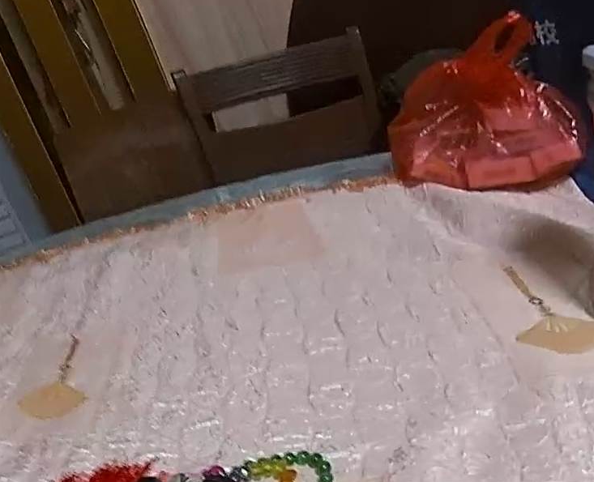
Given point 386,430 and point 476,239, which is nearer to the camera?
point 386,430

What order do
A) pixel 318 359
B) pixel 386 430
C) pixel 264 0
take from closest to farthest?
pixel 386 430 → pixel 318 359 → pixel 264 0

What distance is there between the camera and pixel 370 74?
980 mm

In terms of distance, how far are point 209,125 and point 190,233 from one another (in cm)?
48.3

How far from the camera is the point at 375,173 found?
62.1cm

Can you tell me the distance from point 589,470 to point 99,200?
1134 mm

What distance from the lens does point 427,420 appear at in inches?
10.12

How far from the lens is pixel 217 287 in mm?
441

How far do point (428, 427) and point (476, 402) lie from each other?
35 millimetres

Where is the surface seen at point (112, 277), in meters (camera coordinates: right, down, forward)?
(-0.201, 0.037, 0.518)

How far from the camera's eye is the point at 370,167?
653mm

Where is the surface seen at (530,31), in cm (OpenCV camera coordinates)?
(22.3, -20.3, 39.7)

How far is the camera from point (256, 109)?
3.747 ft

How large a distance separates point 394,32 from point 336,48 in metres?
0.175

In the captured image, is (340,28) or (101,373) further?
(340,28)

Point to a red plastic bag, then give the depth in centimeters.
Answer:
(476, 128), 49.0 centimeters

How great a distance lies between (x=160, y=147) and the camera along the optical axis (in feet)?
3.507

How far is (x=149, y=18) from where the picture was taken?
1079 millimetres
